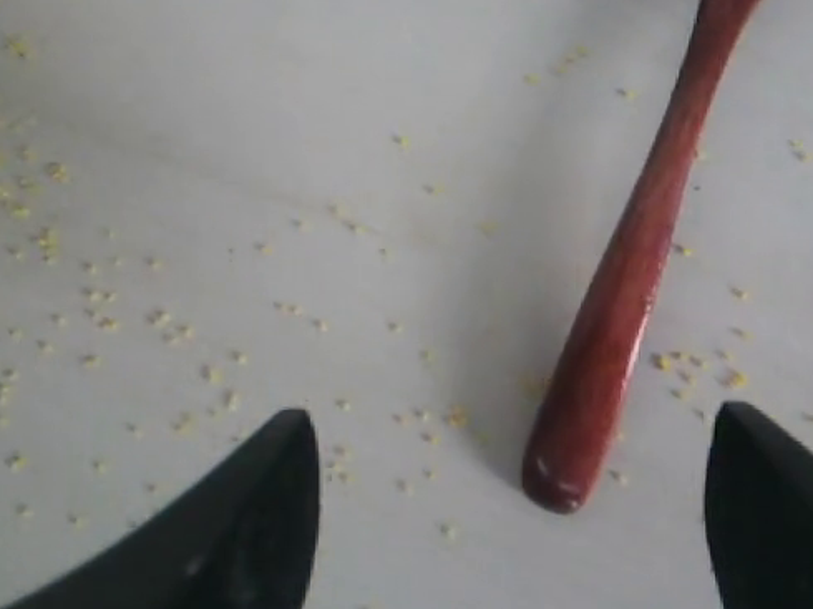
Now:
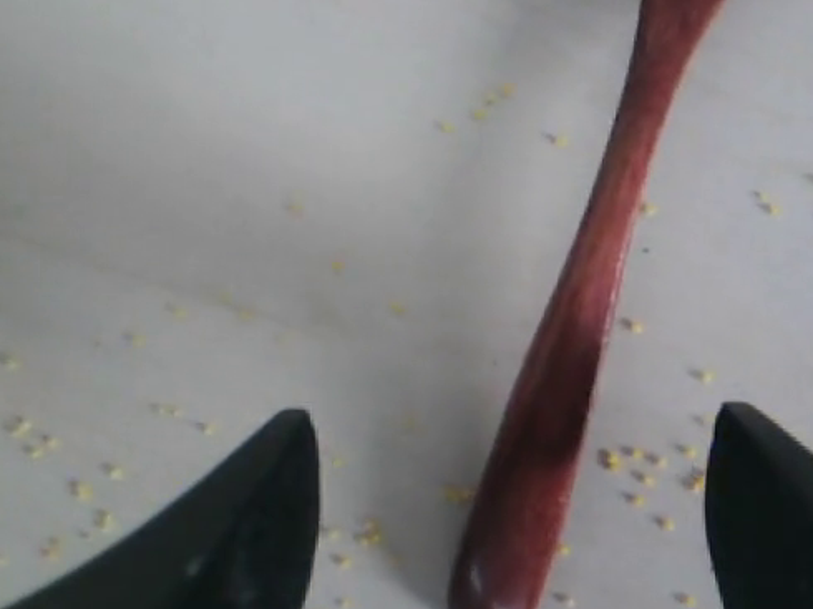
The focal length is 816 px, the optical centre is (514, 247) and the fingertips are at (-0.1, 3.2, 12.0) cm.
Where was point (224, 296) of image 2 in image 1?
[339, 213]
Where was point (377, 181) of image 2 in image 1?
[471, 122]
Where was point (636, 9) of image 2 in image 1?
out of view
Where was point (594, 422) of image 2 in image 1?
[649, 333]
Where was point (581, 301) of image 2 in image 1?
[642, 232]
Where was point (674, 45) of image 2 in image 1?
[729, 18]
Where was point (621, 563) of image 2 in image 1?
[667, 448]
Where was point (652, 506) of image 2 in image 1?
[695, 402]
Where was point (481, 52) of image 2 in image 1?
[564, 19]
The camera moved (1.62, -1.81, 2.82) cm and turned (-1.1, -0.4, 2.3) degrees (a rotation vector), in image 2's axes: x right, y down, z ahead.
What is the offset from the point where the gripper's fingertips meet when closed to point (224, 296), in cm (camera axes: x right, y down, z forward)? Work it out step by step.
In image 1: (339, 213)
Lens distortion: small
With the camera's turn undone = (339, 213) rotated by (1.1, 0.4, -2.3) degrees = (343, 204)
Shift in x = 343 - 224 = 119 px
Pixels from centre = 343 - 514 = -171 px
Depth = (focal length × move right - pixels from centre × move ahead) / shift = (816 × 1.62 - (-171) × 2.82) / 119 = (1321.92 - (-482.22)) / 119 = 1804.14 / 119 = 15.2 cm
Right of the camera = (x - centre x) × depth / focal length = (224 - 514) × 15.2 / 816 = -5.4 cm
Down from the camera = (y - centre y) × depth / focal length = (296 - 247) × 15.2 / 816 = 0.9 cm
Offset = (right, down, depth) - fingertips = (-5.4, 0.9, 15.2) - (-0.1, 3.2, 12.0) = (-5.3, -2.3, 3.2) cm
Would closing now pinch that exact spot? no
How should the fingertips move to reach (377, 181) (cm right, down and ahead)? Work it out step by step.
In image 1: (471, 122)
Lens distortion: small
With the camera's turn undone = (471, 122) rotated by (1.1, 0.4, -2.3) degrees = (471, 108)
Shift in x = 471 - 377 = 94 px
Pixels from centre = 471 - 514 = -43 px
Depth = (focal length × move right - pixels from centre × move ahead) / shift = (816 × 1.62 - (-43) × 2.82) / 94 = (1321.92 - (-121.26)) / 94 = 1443.18 / 94 = 15.4 cm
Right of the camera = (x - centre x) × depth / focal length = (377 - 514) × 15.4 / 816 = -2.6 cm
Down from the camera = (y - centre y) × depth / focal length = (181 - 247) × 15.4 / 816 = -1.2 cm
Offset = (right, down, depth) - fingertips = (-2.6, -1.2, 15.4) - (-0.1, 3.2, 12.0) = (-2.5, -4.4, 3.4) cm
Would closing now pinch that exact spot? no
